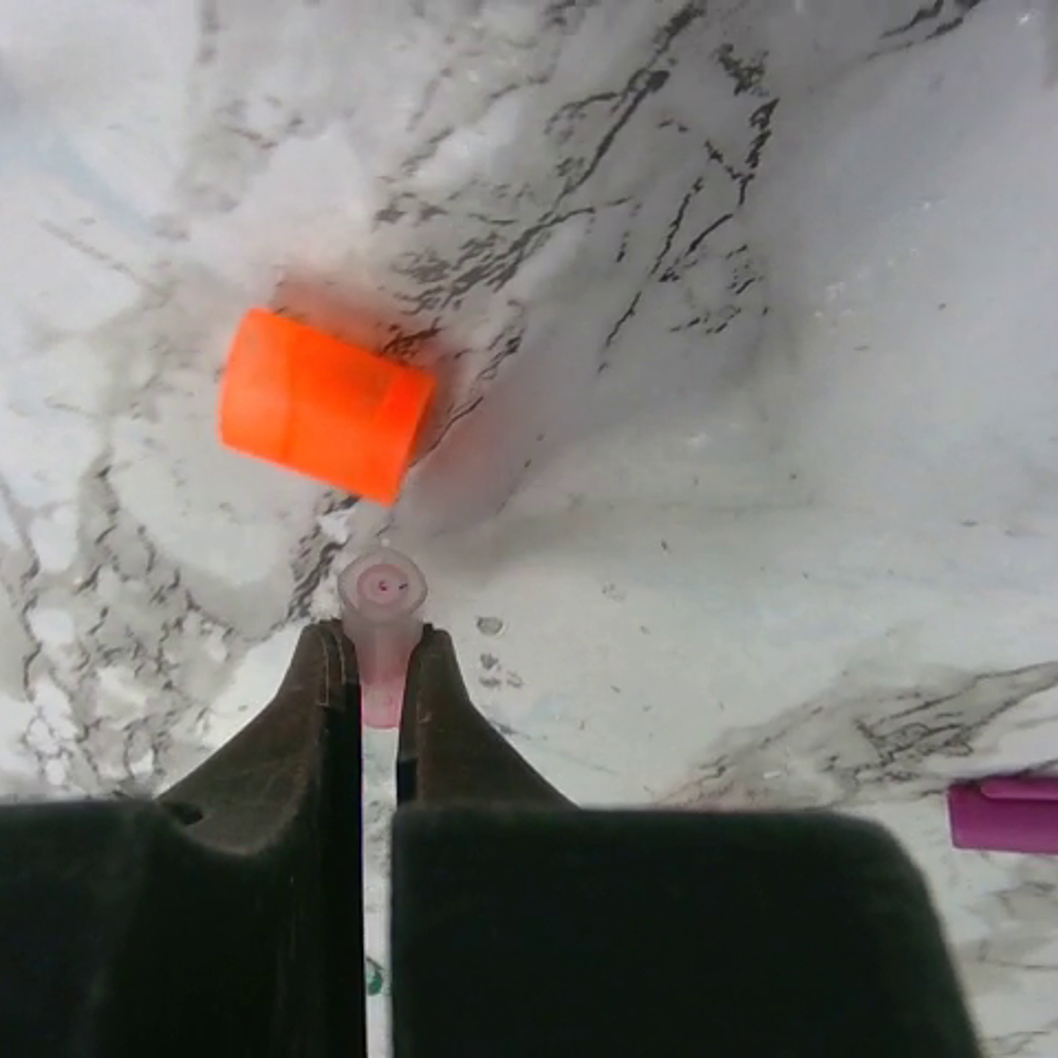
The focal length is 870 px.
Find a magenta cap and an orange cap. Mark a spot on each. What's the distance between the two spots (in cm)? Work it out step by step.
Magenta cap: at (1034, 812), depth ~ 15.8 cm
Orange cap: at (325, 404), depth ~ 13.1 cm
Difference in the image plane ~ 14.6 cm
Depth difference = 15.8 - 13.1 = 2.7 cm
Distance = sqrt(difference in the image plane**2 + depth difference**2) = sqrt(14.6**2 + 2.7**2) = 14.8 cm
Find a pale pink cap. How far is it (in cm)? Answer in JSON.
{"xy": [380, 596], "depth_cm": 13.7}
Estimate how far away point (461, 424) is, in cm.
14.4
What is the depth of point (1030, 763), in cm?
15.8
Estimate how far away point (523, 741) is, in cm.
20.3
